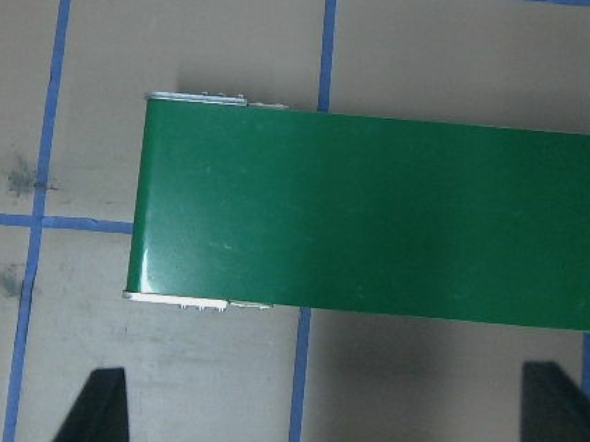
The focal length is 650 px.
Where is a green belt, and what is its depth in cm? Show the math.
Pixel: (269, 205)
Edges: (418, 315), (431, 123)
Size in the image = √((431 - 418)² + (315 - 123)²) = 192 px
Real size ≈ 14.7 cm
Depth = focal length × real size / size in the image = 650 × 14.7 / 192 = 49.8 cm
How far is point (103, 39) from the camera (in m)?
0.592
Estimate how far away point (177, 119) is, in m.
0.508
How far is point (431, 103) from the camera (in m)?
0.579
